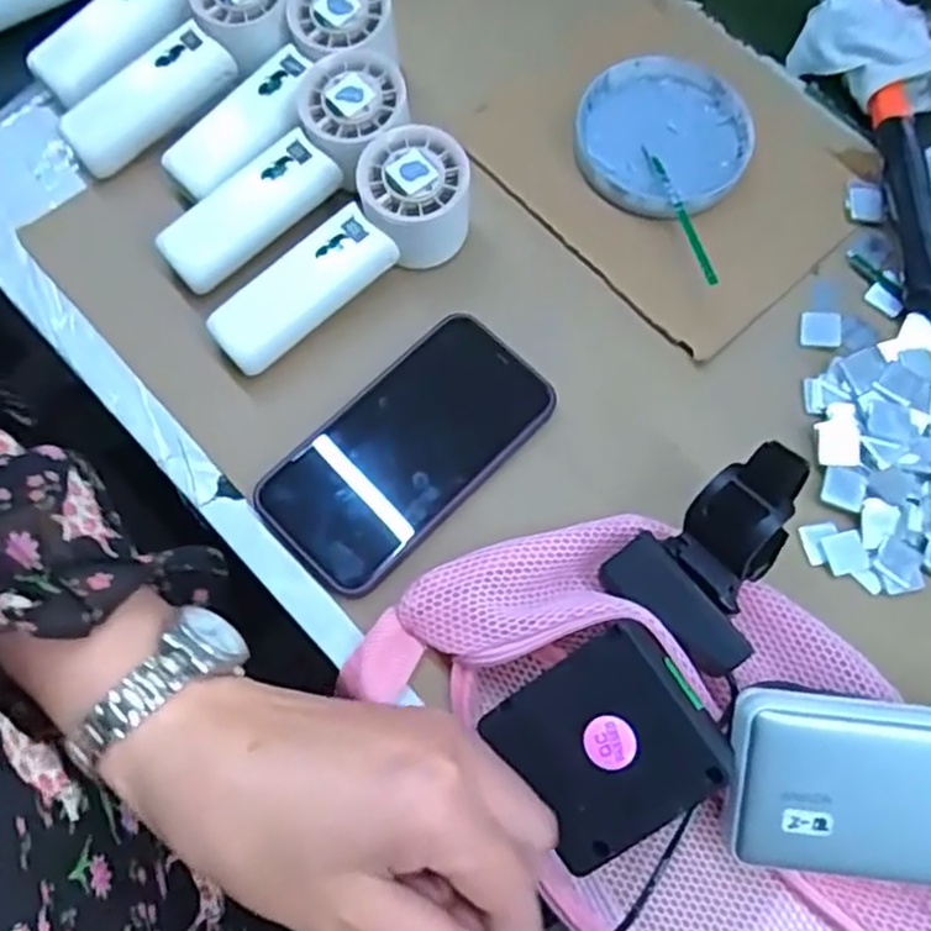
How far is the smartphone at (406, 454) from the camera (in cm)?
40.0
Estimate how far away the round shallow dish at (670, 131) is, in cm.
46.2
